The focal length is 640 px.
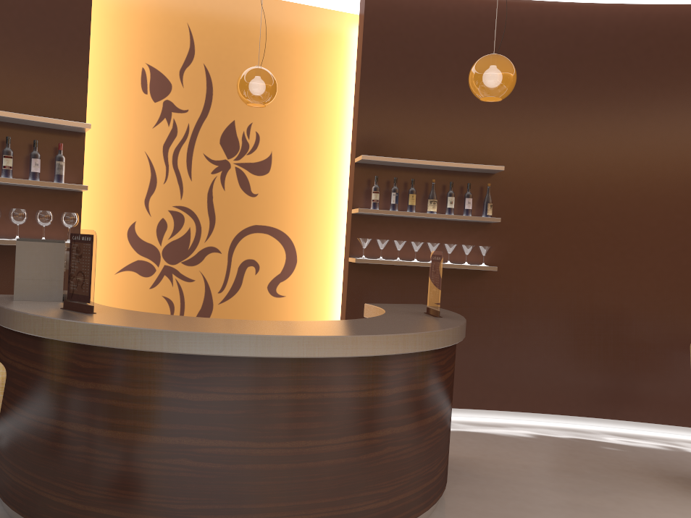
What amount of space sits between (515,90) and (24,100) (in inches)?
158

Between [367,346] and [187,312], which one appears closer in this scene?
[367,346]

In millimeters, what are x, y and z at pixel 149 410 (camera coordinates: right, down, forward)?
(-871, 675, 2841)

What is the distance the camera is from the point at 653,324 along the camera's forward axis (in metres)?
5.72

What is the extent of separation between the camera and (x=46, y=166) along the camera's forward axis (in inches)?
185

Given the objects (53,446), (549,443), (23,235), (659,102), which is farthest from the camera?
(659,102)

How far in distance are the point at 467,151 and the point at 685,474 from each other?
10.1 ft

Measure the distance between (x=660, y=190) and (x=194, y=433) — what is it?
15.4ft

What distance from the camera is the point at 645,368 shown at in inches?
226

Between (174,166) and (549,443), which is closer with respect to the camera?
(549,443)

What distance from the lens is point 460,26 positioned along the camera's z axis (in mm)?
5730

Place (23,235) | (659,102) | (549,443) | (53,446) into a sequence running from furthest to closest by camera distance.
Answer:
(659,102)
(549,443)
(23,235)
(53,446)

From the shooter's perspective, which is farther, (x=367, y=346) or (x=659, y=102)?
(x=659, y=102)

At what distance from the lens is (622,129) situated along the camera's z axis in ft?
18.8

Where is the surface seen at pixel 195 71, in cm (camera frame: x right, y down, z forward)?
(-137, -171, 585)

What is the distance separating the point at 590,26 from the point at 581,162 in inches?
47.5

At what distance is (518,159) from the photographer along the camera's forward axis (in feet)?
19.0

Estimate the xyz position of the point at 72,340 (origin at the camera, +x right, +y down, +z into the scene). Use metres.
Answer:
(-1.23, 0.37, 2.88)

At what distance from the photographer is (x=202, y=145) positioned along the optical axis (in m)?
5.90

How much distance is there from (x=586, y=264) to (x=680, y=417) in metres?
1.57

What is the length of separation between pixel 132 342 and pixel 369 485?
4.34ft

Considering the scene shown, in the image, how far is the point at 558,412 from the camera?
229 inches

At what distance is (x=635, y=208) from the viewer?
5.73 metres
